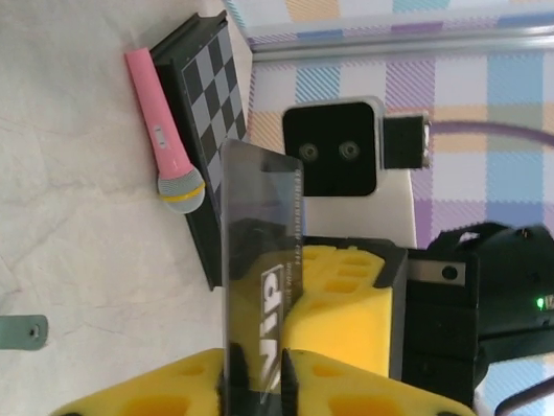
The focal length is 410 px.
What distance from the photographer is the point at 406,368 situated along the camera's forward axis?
165 mm

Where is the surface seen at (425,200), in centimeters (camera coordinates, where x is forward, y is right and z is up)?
(75.8, 26.9, 1.4)

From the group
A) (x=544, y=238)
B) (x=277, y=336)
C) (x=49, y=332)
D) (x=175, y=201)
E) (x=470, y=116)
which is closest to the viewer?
(x=277, y=336)

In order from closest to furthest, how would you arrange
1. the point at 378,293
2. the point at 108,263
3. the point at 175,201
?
the point at 378,293, the point at 108,263, the point at 175,201

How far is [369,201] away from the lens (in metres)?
0.186

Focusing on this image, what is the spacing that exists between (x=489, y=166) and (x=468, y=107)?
0.382 ft

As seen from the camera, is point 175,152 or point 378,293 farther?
point 175,152

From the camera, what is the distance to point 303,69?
0.846m

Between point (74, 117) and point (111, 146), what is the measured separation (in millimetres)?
52

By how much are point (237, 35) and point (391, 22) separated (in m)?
0.278

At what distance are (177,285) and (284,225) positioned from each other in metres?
0.443

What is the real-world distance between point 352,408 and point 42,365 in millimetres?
310

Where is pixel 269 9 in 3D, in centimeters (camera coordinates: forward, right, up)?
(71.7, -1.4, 34.5)

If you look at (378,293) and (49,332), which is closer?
(378,293)

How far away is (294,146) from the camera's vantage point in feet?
0.609

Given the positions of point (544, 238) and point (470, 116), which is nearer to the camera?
point (544, 238)

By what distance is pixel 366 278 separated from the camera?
0.130m

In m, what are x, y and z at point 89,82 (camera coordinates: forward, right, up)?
(0.342, -0.160, 0.108)

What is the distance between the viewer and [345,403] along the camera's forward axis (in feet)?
0.227

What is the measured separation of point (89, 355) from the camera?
352mm

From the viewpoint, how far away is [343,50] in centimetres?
80.2

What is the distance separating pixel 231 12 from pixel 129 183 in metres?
0.433

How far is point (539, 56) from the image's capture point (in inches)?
29.47
